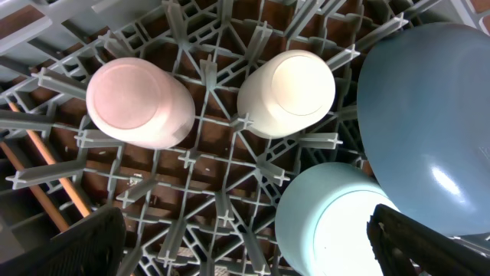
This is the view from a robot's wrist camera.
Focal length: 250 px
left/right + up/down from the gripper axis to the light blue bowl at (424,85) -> 13.6 cm to the right, 2.9 cm up
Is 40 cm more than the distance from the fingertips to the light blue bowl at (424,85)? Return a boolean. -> True
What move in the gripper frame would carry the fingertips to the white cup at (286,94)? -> 3.1 cm to the right, 2.5 cm up, 10.1 cm forward
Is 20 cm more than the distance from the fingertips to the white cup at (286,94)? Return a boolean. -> True
